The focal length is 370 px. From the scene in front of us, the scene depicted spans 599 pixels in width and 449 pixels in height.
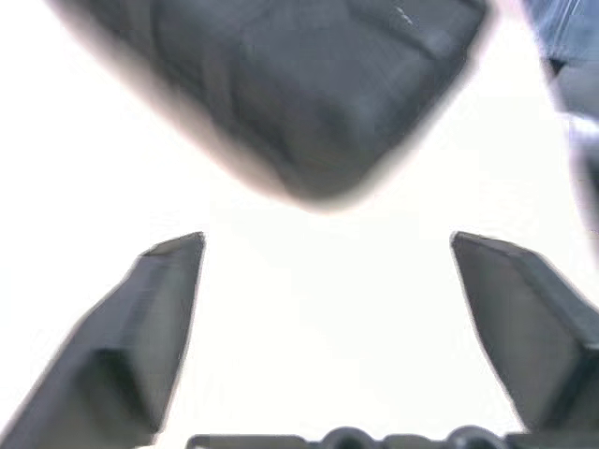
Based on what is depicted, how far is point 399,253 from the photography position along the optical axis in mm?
172

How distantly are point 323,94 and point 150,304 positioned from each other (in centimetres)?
13.0

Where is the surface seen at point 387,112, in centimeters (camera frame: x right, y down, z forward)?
(4.1, -5.3, 17.2)

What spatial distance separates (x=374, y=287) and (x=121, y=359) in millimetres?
121

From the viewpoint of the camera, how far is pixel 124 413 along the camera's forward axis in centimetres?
6.6

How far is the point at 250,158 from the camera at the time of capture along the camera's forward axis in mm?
183

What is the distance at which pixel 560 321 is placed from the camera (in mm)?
63

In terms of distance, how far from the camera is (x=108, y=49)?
0.195m

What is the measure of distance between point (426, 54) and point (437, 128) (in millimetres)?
39

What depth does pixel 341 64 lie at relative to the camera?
179 millimetres

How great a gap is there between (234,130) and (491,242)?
134 millimetres

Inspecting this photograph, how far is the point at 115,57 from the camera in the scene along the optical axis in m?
0.194

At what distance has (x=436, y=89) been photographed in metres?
0.202

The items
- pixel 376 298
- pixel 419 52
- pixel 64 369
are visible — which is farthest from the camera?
pixel 419 52

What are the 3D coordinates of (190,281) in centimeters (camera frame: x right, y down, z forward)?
(-2.7, 1.4, 9.1)

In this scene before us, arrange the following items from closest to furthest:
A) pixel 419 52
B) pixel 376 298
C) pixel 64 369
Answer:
1. pixel 64 369
2. pixel 376 298
3. pixel 419 52

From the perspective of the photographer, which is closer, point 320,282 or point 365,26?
point 320,282

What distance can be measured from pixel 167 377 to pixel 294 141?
0.123 metres

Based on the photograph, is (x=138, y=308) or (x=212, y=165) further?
(x=212, y=165)

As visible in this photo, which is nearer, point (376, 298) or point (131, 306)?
point (131, 306)

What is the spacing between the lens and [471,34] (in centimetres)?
22.2

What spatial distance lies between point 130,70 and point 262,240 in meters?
0.116

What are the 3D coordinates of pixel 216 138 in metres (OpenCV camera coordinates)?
(-0.041, -0.043, 0.184)
